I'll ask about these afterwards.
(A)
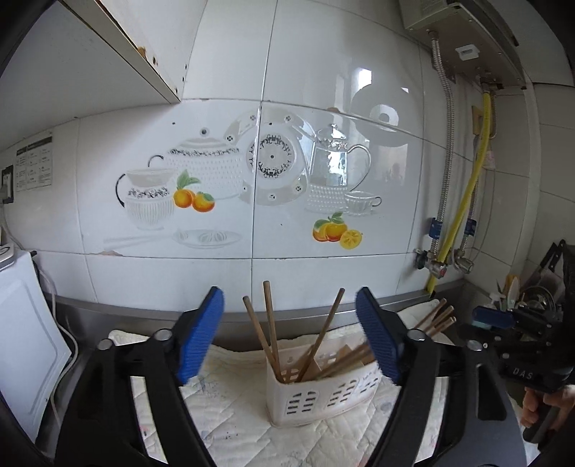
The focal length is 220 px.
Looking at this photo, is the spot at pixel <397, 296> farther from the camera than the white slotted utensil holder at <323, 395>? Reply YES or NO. YES.
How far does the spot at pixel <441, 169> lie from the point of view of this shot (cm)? 40.8 centimetres.
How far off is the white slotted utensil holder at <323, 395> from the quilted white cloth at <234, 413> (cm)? 16.1 centimetres.
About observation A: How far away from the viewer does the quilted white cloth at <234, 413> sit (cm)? 26.5 centimetres.
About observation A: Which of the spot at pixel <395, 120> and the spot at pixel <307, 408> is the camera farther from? The spot at pixel <395, 120>.
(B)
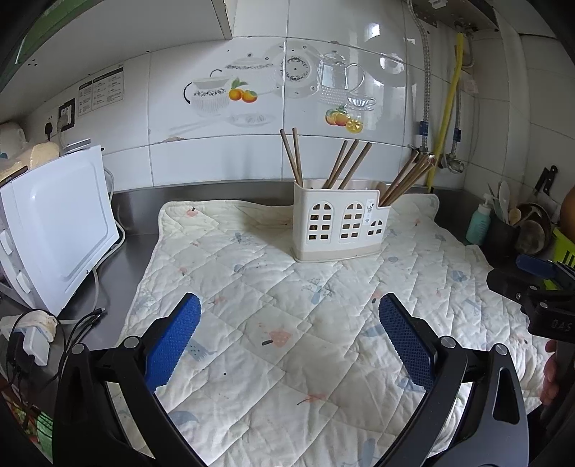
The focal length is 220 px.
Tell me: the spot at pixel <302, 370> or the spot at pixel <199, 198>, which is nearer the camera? The spot at pixel <302, 370>.
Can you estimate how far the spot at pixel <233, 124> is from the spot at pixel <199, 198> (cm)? 19.2 centimetres.
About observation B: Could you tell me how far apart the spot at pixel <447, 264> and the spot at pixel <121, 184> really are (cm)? 83.3 centimetres.
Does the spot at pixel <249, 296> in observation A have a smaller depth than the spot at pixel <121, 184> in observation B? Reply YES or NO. YES.
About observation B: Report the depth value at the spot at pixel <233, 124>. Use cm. 45.0 centimetres.
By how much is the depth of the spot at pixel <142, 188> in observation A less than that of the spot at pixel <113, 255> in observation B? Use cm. 12.8 centimetres.
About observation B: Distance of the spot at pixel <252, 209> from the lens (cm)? 50.9 centimetres.
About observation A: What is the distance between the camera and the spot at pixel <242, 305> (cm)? 38.3 centimetres.
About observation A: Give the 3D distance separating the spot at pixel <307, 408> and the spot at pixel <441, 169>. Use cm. 53.7 centimetres.
